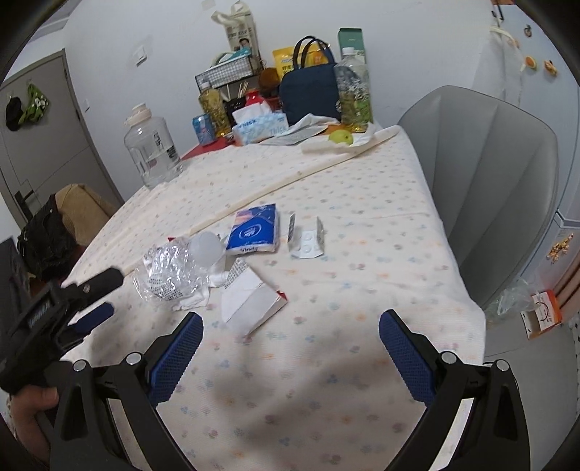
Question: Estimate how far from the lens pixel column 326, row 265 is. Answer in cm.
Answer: about 21.8 cm

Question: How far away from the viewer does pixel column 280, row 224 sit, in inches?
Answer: about 10.9 in

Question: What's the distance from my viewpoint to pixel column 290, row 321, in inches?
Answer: about 7.2 in

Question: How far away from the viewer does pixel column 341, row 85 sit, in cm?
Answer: about 42.7 cm

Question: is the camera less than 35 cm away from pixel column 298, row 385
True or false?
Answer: true

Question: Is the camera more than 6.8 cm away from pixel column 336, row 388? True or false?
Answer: true

